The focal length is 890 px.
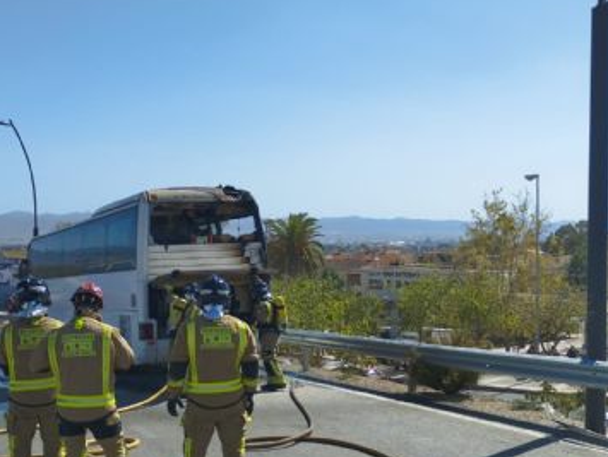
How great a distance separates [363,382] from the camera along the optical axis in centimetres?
1449

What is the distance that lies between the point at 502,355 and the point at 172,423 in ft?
13.7

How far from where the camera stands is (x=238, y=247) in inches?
619

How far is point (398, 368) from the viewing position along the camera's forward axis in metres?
18.3

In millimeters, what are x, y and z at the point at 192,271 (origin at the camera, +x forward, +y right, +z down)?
(14925, -1883, 727)

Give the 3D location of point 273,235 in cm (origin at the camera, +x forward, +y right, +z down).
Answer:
(5449, -191, 44)

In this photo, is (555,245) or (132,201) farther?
(555,245)

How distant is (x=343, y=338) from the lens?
14737mm

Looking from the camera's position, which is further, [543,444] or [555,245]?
[555,245]

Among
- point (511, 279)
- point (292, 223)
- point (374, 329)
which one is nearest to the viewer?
point (374, 329)

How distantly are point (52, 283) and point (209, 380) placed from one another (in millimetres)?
17646

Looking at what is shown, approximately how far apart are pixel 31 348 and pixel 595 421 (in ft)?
20.1

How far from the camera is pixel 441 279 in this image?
2557 centimetres

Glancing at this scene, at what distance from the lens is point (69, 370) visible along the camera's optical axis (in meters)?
6.18

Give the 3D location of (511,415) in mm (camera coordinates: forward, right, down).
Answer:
(10821, 2514, 2272)

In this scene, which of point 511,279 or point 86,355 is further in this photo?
point 511,279

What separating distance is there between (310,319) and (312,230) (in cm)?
3197

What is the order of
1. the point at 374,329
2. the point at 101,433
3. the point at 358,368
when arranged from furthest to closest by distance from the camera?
the point at 374,329 → the point at 358,368 → the point at 101,433

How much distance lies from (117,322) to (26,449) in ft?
30.6

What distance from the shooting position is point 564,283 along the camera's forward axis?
30579mm

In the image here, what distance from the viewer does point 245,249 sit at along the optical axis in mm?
15781

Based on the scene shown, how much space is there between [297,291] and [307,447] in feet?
52.8

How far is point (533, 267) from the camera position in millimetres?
32214
